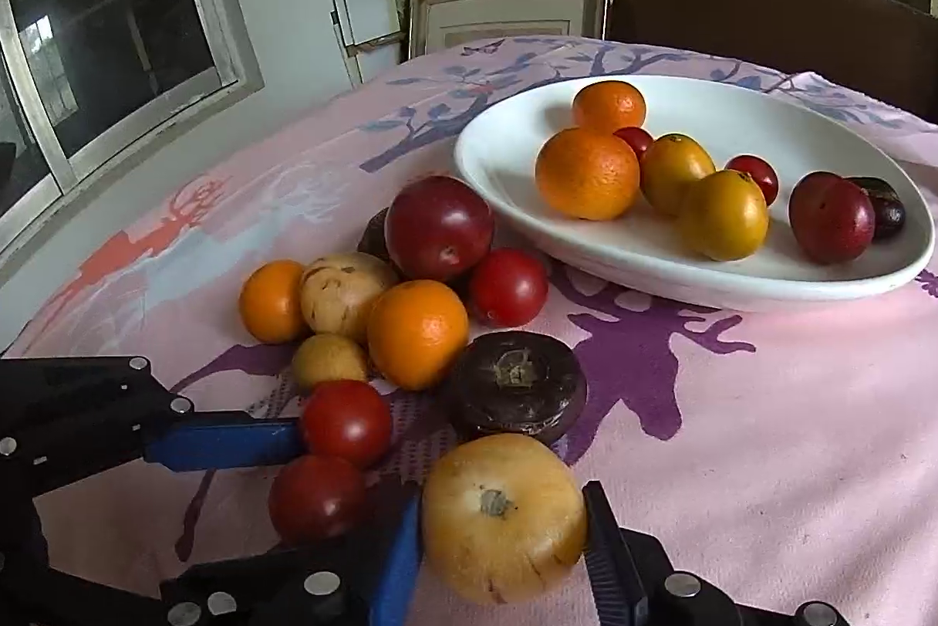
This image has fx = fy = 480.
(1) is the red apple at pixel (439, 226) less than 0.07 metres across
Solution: yes
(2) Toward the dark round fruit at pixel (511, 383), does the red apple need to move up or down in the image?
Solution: down
